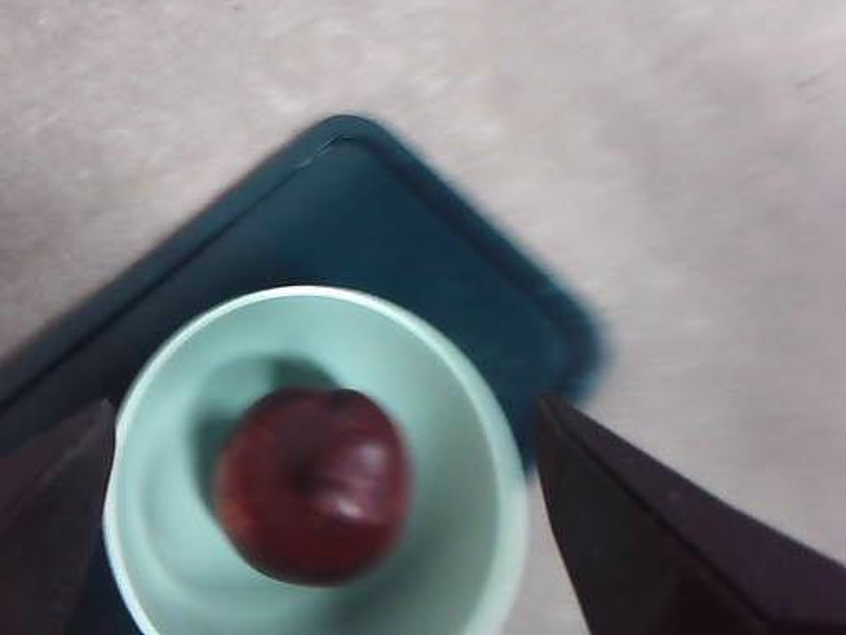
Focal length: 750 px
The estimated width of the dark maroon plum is 0.063 m.
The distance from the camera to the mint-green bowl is 0.253 m.
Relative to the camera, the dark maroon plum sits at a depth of 0.227 m.
